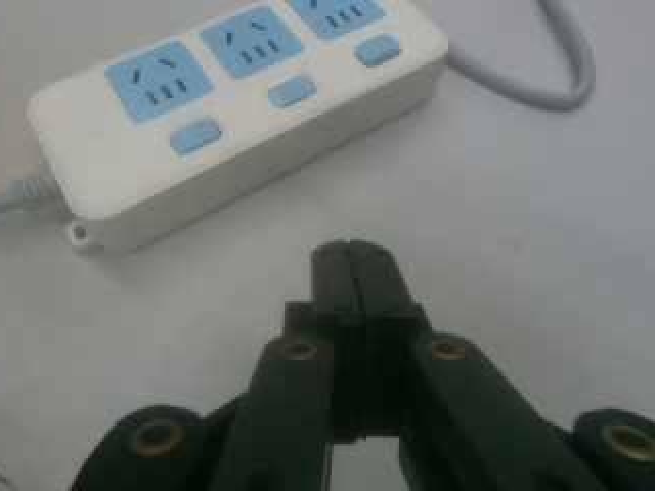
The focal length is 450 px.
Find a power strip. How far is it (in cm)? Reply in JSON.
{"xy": [189, 119], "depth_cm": 16.9}
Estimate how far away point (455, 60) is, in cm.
21.9
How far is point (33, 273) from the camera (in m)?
0.173
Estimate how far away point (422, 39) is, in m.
0.189
